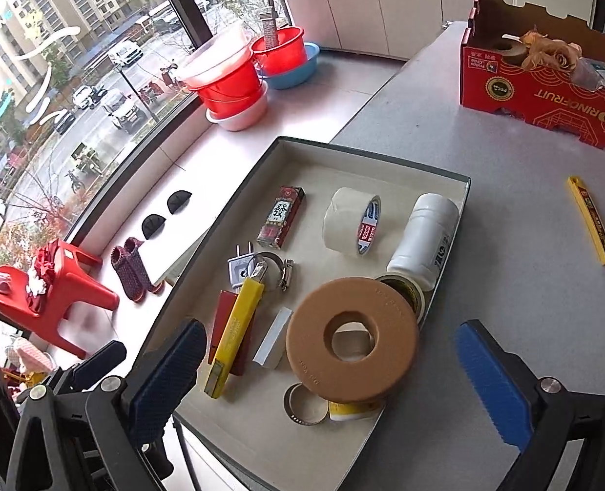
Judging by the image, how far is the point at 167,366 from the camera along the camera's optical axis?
0.082 meters

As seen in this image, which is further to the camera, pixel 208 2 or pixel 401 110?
pixel 208 2

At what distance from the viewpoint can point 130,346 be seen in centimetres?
97.4

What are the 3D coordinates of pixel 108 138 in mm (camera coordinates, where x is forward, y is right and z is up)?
(1200, -974, 511)

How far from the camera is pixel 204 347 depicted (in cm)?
10.8

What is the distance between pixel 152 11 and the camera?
0.973m

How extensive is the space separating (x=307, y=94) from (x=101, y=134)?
3.419ft

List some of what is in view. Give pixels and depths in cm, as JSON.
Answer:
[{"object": "grey speckled table", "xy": [546, 315], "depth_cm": 17.9}, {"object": "yellow utility knife", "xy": [236, 332], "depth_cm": 22.6}]

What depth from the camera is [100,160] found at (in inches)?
47.95

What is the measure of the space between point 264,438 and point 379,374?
121 mm

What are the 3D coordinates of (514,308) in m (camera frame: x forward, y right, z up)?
(0.193, 0.168, -0.052)

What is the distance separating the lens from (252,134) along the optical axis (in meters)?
1.293

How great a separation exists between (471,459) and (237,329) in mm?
207

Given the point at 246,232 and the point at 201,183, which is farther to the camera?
the point at 201,183

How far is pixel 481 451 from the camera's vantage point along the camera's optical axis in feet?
0.502

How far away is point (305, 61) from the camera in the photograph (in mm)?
1299

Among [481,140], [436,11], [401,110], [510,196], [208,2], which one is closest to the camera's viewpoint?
[510,196]

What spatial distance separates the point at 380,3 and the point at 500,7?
91.3 cm
